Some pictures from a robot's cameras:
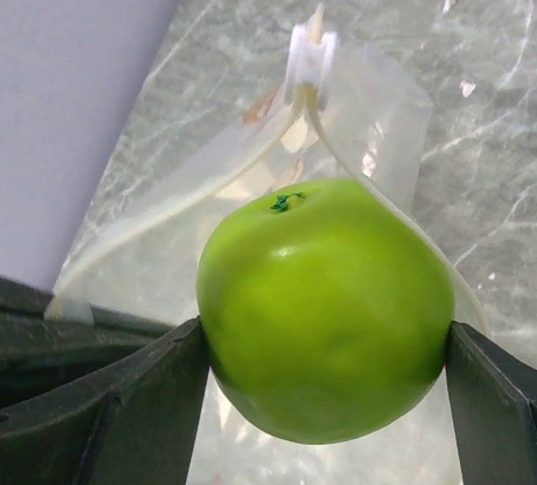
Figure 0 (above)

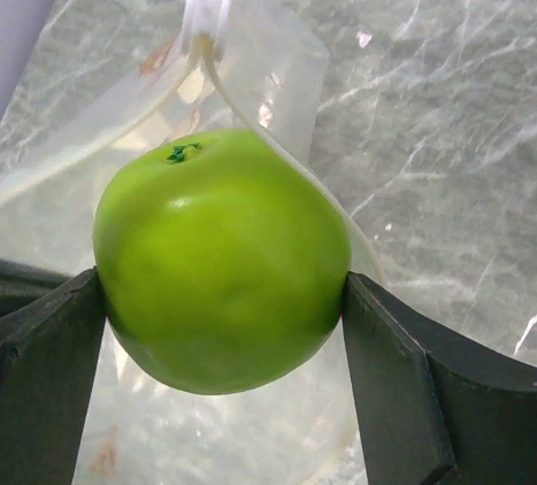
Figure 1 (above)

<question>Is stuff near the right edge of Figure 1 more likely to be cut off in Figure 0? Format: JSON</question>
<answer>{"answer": "yes"}</answer>
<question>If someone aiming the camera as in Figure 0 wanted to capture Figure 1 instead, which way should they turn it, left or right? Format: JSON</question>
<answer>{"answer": "right"}</answer>
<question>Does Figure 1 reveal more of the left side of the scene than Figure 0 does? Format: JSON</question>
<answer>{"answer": "no"}</answer>
